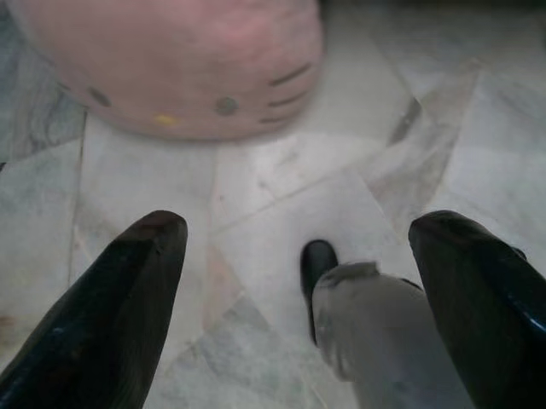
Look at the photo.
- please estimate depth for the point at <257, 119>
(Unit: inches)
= 21.7
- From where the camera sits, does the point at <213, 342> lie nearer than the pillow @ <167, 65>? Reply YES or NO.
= NO
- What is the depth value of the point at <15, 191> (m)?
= 0.668
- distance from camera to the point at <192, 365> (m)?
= 0.631
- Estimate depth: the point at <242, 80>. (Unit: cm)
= 45.8
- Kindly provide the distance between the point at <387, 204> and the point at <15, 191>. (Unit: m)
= 0.705
